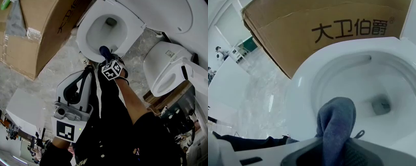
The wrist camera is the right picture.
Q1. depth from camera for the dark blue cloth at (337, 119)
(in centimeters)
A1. Depth: 8.6 cm.

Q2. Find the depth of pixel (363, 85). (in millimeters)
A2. 278 mm.

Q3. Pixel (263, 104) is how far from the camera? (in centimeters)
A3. 82.2 cm from the camera.

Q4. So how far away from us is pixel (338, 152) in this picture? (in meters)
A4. It's about 0.064 m away.

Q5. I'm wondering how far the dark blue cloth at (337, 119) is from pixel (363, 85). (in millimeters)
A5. They're about 269 mm apart.

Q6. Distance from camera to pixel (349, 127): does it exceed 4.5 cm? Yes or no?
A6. Yes.

